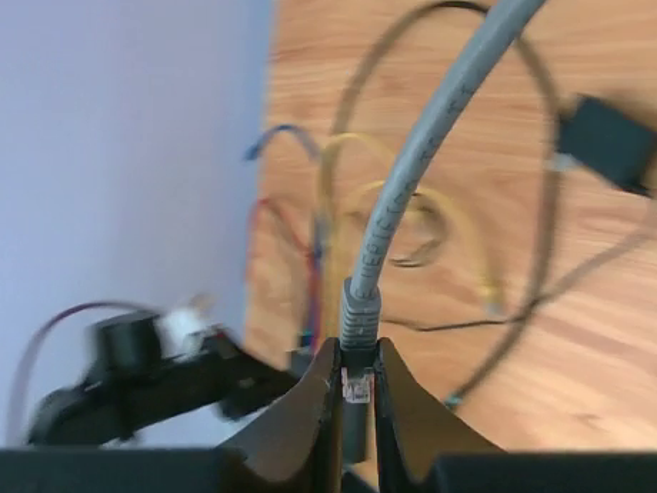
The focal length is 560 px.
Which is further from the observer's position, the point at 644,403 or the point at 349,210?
the point at 349,210

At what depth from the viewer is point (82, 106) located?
30.18 inches

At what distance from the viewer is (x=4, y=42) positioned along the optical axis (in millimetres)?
708

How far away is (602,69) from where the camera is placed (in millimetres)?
421

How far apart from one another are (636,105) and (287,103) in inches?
20.36

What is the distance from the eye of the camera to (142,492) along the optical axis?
3.3 centimetres

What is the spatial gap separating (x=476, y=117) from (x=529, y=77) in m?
0.064

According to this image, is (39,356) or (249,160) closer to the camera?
(39,356)

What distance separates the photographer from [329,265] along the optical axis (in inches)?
28.61

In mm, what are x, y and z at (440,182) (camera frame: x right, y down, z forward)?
(114, -65, 561)

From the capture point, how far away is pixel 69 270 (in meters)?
0.800

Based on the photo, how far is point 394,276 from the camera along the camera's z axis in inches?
24.43

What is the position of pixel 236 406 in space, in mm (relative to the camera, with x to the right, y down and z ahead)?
(-105, 183, 631)

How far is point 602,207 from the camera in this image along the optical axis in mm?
418

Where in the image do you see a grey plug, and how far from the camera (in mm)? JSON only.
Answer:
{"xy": [360, 330], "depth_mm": 128}

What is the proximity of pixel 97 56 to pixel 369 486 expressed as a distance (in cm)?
65.7

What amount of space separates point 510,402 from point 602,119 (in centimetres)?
25.4

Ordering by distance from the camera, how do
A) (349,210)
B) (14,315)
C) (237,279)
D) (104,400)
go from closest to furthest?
(104,400) < (349,210) < (14,315) < (237,279)
